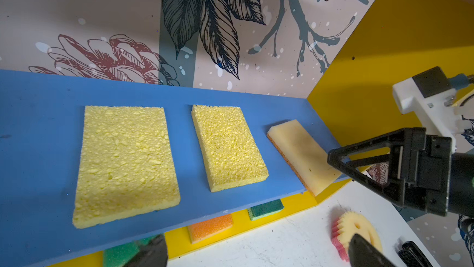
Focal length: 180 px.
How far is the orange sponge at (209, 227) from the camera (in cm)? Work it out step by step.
Physical size: about 7.1 cm
Edge pixels: (189, 235), (232, 219)
Size in the image = sqrt((232 - 189)^2 + (235 - 219)^2) = 46 px
Depth = focal length * physical size / size in the image = 180 * 7.1 / 46 = 27.8 cm
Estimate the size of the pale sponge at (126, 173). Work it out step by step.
Physical size: about 11.7 cm
Edge pixels: (126, 217), (128, 107)
Size in the image = sqrt((128 - 126)^2 + (217 - 107)^2) = 110 px
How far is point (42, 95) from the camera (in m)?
0.20
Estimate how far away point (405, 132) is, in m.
0.17
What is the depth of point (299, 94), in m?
0.77
